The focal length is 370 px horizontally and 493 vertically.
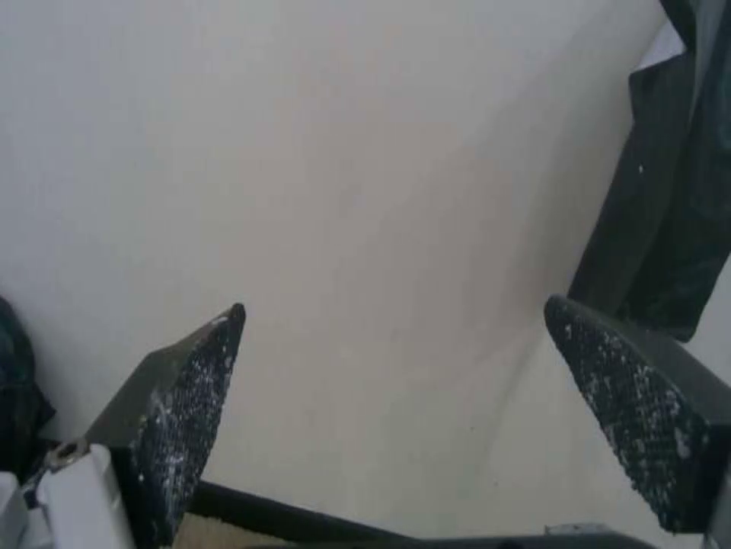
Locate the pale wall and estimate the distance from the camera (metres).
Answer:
[343, 190], 0.456 metres

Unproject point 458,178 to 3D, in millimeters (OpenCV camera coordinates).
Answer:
(113, -90, 446)

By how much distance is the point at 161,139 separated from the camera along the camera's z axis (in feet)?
1.44

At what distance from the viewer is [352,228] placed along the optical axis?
1.551 ft

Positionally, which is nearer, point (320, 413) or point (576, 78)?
point (576, 78)

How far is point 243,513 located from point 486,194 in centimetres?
55.2

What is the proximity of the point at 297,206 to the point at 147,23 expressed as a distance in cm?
21.6

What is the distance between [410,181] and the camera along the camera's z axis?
45.0cm

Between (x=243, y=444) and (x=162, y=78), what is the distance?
40.9cm

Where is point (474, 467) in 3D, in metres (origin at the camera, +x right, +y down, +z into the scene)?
(0.172, 0.221, 0.578)

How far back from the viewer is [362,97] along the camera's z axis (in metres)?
0.42

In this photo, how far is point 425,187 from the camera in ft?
1.48

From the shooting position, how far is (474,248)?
0.47 m

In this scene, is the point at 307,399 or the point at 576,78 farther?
the point at 307,399

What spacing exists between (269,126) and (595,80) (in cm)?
36.2

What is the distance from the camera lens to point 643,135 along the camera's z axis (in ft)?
1.21

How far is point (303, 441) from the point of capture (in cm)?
58.3
